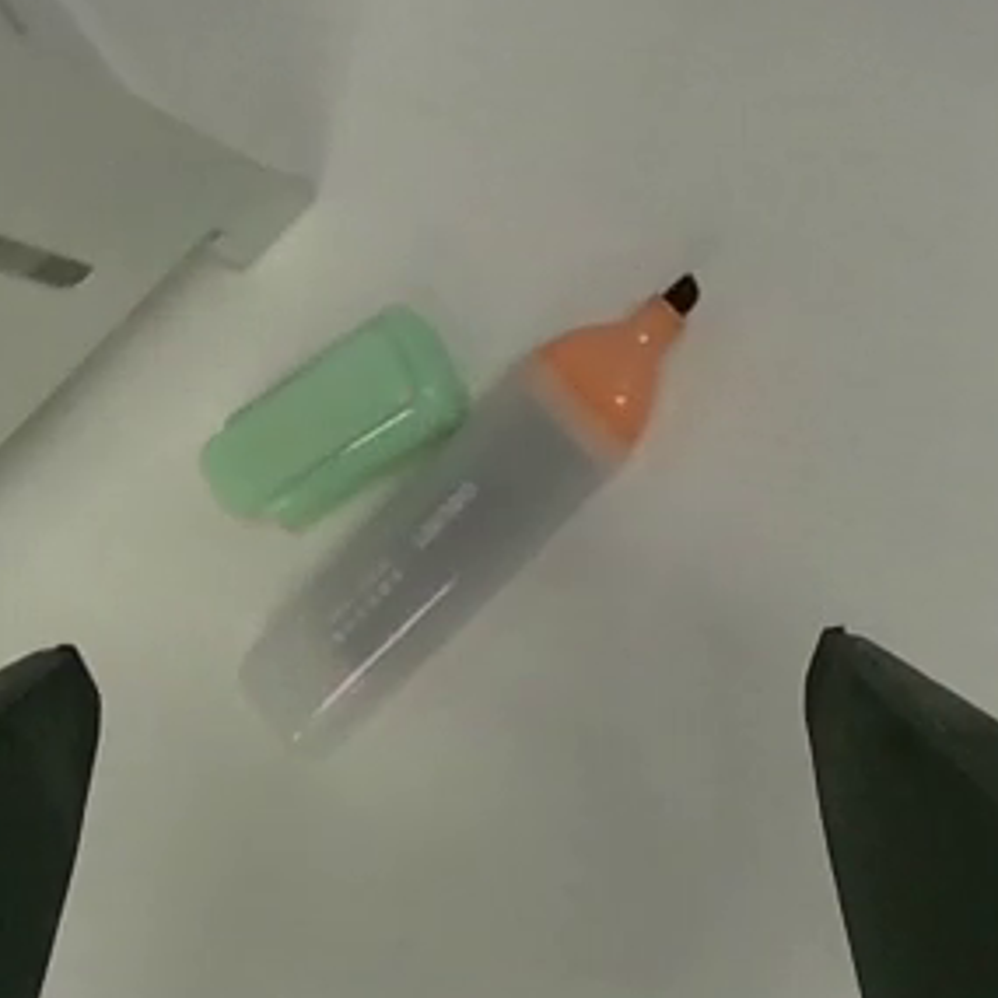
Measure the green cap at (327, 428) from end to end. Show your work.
Real span ≈ 4.6 cm
Edges: (221, 499), (447, 350)
Span in pixels = sqrt((447 - 221)^2 + (499 - 350)^2) = 271 px
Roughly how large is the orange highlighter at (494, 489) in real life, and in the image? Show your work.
Real span ≈ 10.7 cm
Edges: (274, 721), (694, 280)
Span in pixels = sqrt((694 - 274)^2 + (721 - 280)^2) = 609 px
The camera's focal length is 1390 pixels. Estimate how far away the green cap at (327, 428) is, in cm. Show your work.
Distance from the camera = focal length * real span / span in pixels = 1390 * 4.6 / 271 = 23.6 cm
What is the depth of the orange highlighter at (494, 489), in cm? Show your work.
Distance from the camera = focal length * real span / span in pixels = 1390 * 10.7 / 609 = 24.4 cm
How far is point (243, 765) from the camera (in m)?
0.250
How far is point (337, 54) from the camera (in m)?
0.253
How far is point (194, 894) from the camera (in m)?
0.252
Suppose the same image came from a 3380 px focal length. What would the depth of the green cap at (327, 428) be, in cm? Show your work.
Distance from the camera = focal length * real span / span in pixels = 3380 * 4.6 / 271 = 57.4 cm
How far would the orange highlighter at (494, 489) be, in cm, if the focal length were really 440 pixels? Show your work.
Distance from the camera = focal length * real span / span in pixels = 440 * 10.7 / 609 = 7.7 cm
